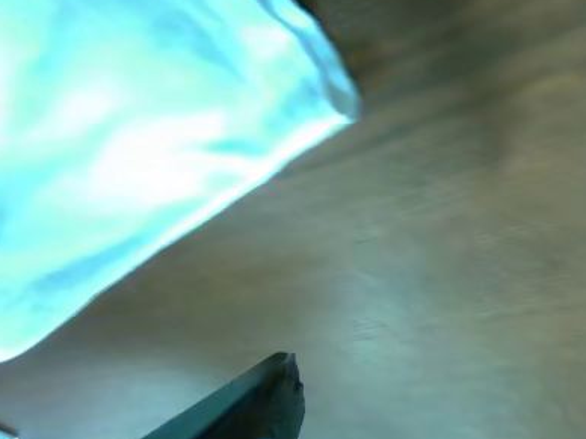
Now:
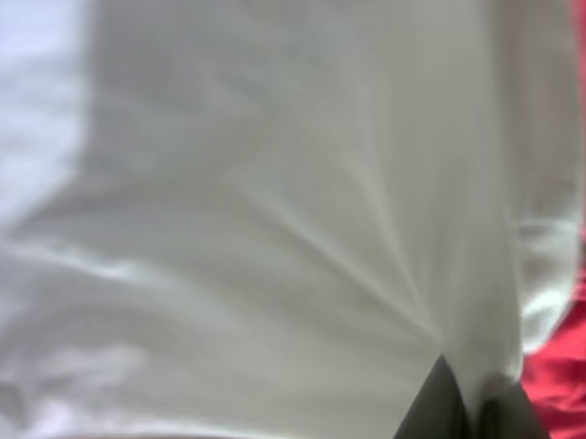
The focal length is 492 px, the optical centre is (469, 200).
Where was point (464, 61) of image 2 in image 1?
out of view
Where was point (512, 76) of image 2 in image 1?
out of view
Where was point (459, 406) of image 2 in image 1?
on the gripper
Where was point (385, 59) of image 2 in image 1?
out of view
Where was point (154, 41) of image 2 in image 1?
out of view
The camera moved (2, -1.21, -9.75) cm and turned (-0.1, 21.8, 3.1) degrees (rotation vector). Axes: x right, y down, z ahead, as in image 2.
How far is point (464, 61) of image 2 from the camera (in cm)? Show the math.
In image 1: out of view, so can't triangulate
Depth ~ 18.9 cm
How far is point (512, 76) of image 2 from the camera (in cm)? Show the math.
In image 1: out of view, so can't triangulate
Depth ~ 19.6 cm
